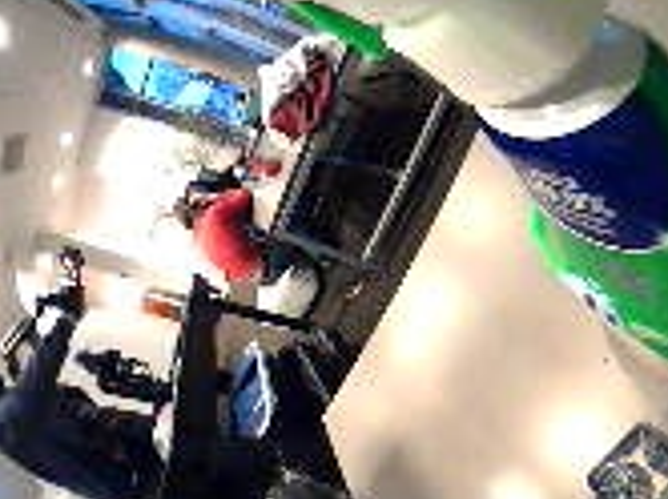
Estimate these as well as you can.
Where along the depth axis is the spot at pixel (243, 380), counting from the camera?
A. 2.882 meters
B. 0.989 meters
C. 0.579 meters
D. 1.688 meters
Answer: B. 0.989 meters
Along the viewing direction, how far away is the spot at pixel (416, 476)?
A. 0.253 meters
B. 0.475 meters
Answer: A. 0.253 meters
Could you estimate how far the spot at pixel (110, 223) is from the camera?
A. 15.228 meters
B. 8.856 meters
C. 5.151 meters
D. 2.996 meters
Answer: C. 5.151 meters
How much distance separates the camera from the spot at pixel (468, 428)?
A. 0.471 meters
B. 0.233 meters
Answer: B. 0.233 meters
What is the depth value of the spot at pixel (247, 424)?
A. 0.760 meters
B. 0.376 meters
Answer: A. 0.760 meters
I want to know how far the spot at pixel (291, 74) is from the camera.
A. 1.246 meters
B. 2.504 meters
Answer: A. 1.246 meters
